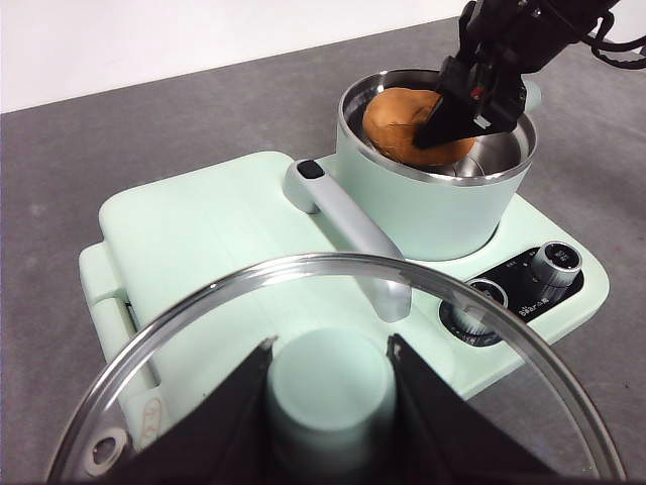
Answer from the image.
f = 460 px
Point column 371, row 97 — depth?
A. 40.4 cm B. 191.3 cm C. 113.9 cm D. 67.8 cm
A. 40.4 cm
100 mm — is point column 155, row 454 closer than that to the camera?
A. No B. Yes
B. Yes
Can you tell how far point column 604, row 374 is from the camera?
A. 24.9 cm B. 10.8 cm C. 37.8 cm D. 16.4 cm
C. 37.8 cm
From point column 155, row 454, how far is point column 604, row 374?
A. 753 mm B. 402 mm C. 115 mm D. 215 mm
B. 402 mm
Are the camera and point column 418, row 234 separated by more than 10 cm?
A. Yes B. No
A. Yes
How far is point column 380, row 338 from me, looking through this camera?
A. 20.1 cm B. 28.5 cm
B. 28.5 cm
